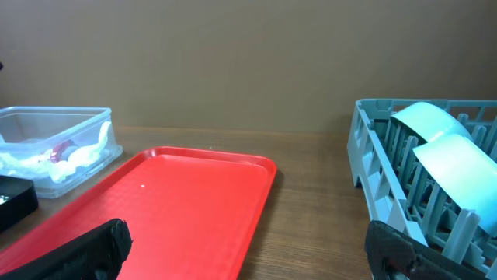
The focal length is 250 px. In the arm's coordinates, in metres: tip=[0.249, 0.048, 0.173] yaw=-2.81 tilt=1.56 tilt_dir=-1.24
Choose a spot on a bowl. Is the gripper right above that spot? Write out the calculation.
Bowl: at (458, 164)
Where the gripper would land: below the picture
Error right in the picture ≈ 0.211 m
Error up in the picture ≈ 0.150 m
Picture right, in the arm's axes = (cos(yaw), sin(yaw)) = (cos(-2.81), sin(-2.81)) = (-0.946, -0.326)
Picture up, in the arm's axes = (-sin(yaw), cos(yaw)) = (0.326, -0.946)
Move = error right × picture right + error up × picture up = 0.211 × (-0.946, -0.326) + 0.150 × (0.326, -0.946) = (-0.151, -0.211) m
Goal = tip + move = (0.249, 0.048) + (-0.151, -0.211) = (0.098, -0.163) m
Distance to move = √((-0.151)² + (-0.211)²) = 0.259 m
Lined up (within 0.02 m)? 0.259 ≥ 0.02, so no
